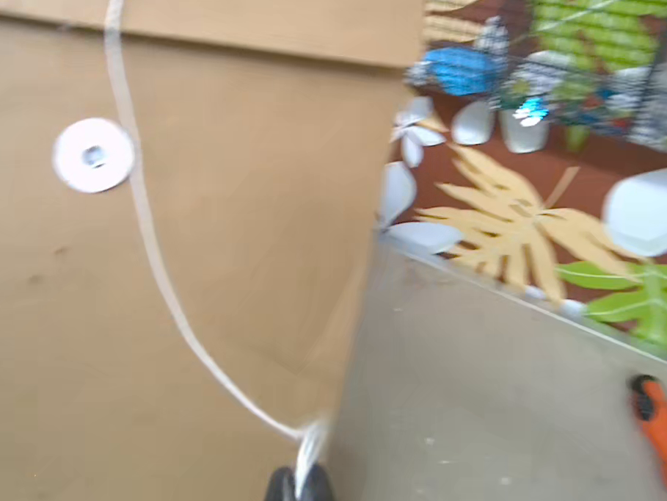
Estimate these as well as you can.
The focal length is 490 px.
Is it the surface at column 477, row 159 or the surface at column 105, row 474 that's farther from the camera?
the surface at column 477, row 159
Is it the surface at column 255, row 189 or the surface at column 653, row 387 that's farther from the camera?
the surface at column 653, row 387
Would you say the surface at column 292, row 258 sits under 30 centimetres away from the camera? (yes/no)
yes
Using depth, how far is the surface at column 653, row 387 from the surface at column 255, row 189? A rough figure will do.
about 51 centimetres
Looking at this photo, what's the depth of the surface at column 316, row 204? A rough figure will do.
about 20 centimetres
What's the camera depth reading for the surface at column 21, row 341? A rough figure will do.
about 18 centimetres
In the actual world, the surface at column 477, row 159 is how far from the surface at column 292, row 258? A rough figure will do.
about 48 centimetres
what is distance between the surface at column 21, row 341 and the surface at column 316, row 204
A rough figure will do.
about 12 centimetres
